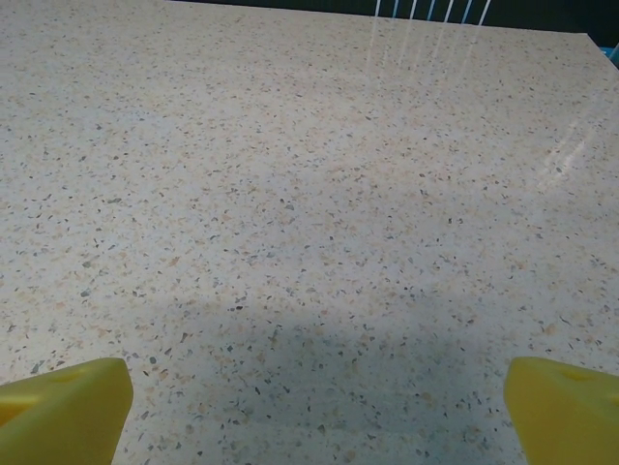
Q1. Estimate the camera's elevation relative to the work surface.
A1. approximately 16.5 cm

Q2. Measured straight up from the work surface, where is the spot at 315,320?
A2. approximately 0.0 cm

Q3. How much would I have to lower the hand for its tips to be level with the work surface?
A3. approximately 7.0 cm

